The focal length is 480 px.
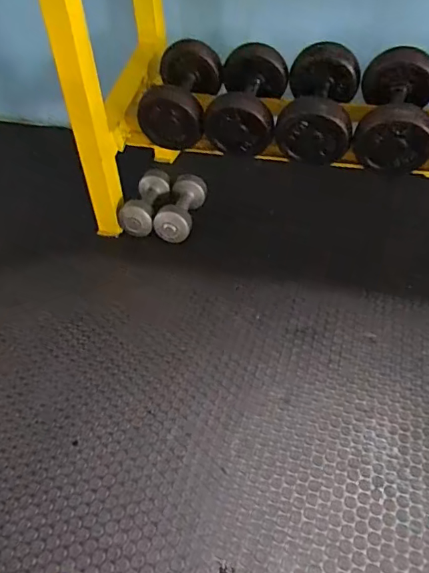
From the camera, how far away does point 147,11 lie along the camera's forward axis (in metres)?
1.233

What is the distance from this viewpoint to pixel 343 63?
1060 mm

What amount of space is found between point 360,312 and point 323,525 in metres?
0.458

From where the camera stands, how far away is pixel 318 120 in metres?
0.991

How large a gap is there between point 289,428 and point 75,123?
781 mm

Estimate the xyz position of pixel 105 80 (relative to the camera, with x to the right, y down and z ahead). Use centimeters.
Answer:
(-33.3, -62.7, 147.4)

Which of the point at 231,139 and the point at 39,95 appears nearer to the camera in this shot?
the point at 231,139

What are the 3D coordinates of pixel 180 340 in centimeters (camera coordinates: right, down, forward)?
(-7.1, 11.4, 101.1)

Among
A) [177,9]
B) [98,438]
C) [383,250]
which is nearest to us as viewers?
[98,438]

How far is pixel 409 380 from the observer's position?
2.943 ft

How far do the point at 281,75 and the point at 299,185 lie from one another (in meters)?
0.261

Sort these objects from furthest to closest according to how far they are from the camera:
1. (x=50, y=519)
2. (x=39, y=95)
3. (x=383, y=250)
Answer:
(x=39, y=95), (x=383, y=250), (x=50, y=519)

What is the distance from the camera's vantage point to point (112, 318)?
42.42 inches

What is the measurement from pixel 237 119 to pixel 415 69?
386 millimetres

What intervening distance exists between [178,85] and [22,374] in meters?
0.745

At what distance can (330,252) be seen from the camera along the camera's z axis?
111.5cm

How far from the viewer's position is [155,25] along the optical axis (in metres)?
1.254

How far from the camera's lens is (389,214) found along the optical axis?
3.455ft

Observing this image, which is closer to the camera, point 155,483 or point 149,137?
point 155,483

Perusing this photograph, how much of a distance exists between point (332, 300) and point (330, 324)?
7.9cm

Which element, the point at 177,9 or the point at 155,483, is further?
the point at 177,9

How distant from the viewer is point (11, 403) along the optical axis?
91.6 centimetres

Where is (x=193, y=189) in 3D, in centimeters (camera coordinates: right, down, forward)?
(-5.7, -25.8, 129.6)
